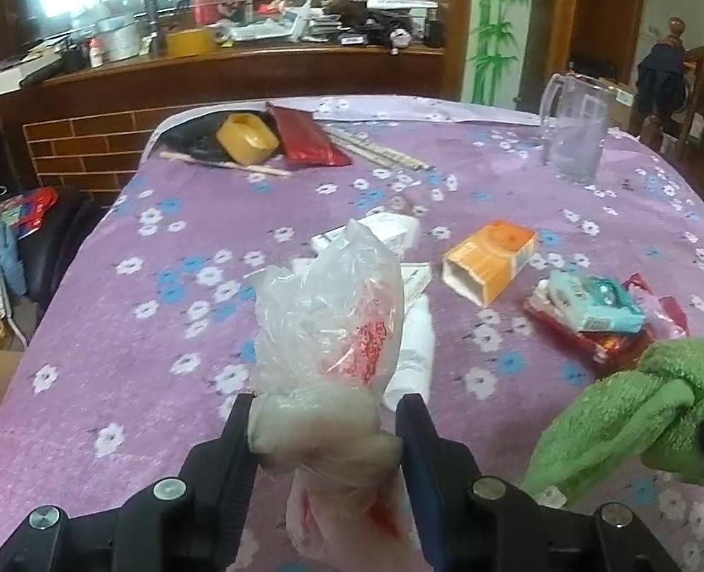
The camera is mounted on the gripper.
Input: From the camera, how far is the spot at pixel [156, 527]? (Unit: millimeters) No need to be exact.
Output: 64 mm
Input: Nearer to camera: the spot at pixel [82, 284], or the spot at pixel [223, 148]?
Output: the spot at pixel [82, 284]
Input: What's the range from the camera to the spot at pixel [528, 338]? (Unit: millimeters) No need to be exact.
Output: 326 mm
Input: Checking: how far is the spot at pixel [82, 284] from the spot at pixel [421, 239]? (Unit: millimeters) No need to be exact.
Output: 327 mm
Input: Guess how far the spot at pixel [554, 318] is from the lens. (Unit: millimeters) No need to be exact.
Output: 308 mm
Input: Looking at this photo, what's the depth of the spot at pixel [614, 337]? (Unit: millimeters) No need to be exact.
Output: 289 mm
Input: How far back from the lens is the spot at pixel [421, 239]? (Unit: millimeters) No need to be exact.
Output: 421 mm
